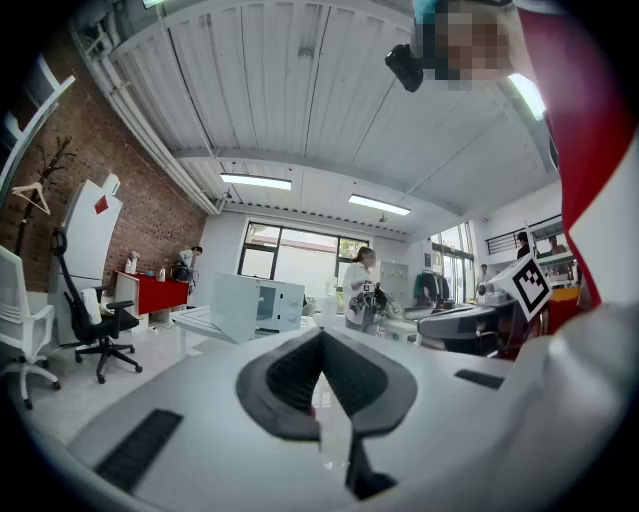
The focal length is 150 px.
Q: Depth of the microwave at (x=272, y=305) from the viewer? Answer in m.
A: 0.69m
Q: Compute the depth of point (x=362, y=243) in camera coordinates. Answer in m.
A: 4.22m
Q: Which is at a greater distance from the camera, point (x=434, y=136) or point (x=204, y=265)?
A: Point (x=204, y=265)
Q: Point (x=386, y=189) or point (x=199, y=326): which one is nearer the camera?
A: Point (x=199, y=326)
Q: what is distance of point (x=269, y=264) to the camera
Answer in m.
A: 3.63m
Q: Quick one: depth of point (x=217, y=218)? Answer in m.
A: 3.34m
